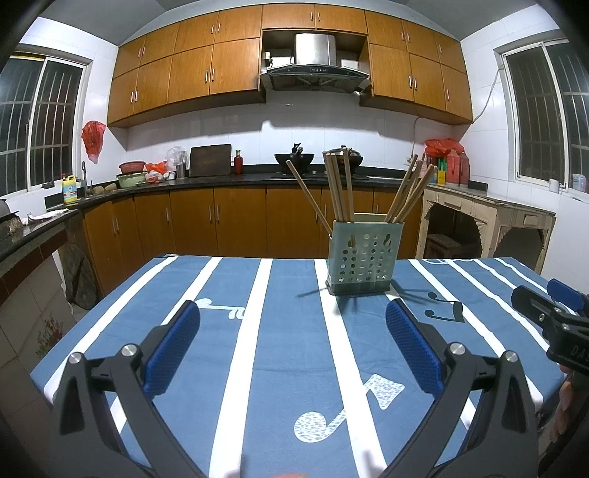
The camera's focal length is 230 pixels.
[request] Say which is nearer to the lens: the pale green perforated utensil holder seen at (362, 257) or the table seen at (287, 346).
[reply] table
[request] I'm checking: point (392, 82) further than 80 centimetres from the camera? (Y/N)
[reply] Y
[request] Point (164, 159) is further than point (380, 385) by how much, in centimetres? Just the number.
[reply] 171.8
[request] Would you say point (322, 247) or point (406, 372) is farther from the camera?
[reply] point (322, 247)
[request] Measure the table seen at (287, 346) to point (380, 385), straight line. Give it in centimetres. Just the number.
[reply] 13.6
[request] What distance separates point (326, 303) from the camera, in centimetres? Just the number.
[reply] 38.5
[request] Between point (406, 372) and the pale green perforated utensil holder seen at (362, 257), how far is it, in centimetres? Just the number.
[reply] 21.7
